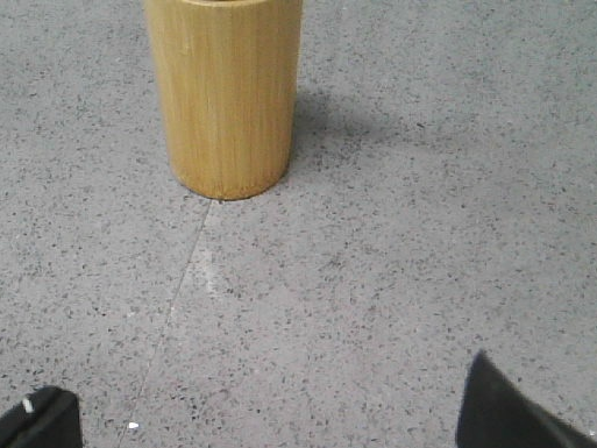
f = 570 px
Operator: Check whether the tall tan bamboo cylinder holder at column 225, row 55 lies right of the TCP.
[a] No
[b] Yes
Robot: a
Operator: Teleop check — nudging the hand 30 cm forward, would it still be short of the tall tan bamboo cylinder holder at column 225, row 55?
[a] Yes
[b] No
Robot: b
